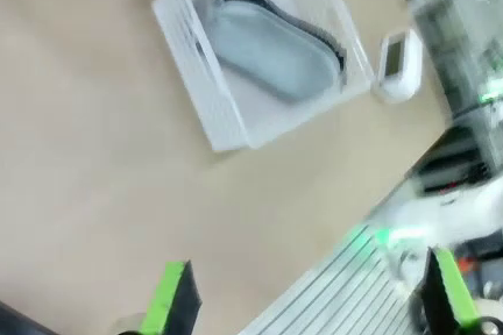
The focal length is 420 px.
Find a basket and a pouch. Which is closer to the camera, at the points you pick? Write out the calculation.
Basket: pixel (185, 50), depth ≈ 46.0 cm
Pouch: pixel (267, 54), depth ≈ 51.9 cm
Depths: 46.0 < 51.9
Answer: basket
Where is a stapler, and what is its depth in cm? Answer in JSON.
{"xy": [15, 323], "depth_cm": 26.1}
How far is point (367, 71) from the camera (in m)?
0.641
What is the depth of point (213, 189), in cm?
48.2
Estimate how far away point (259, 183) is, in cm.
53.2
